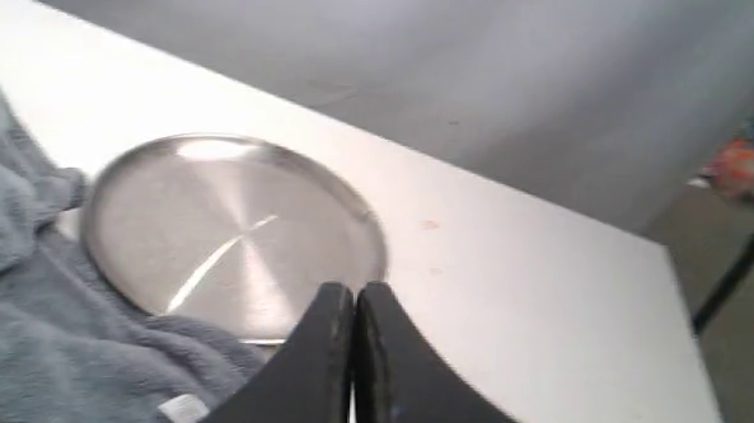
(1) What distance is the towel at (28,327) from the robot's fingertips? Answer in a sentence.
Solution: Distance from the claw tips to the towel at (28,327) is estimated at 34.8 cm.
(2) Compute the distance along the gripper's forward axis from the finger tips to the plate at (226,230). Answer in a sentence.
Solution: Along where the gripper points, the separation between its tips and the plate at (226,230) is 40.6 cm.
(3) To grab the plate at (226,230), do I steer left or right? Answer in a sentence.
Solution: Aligning the TCP with the plate at (226,230) requires a shift to the left.
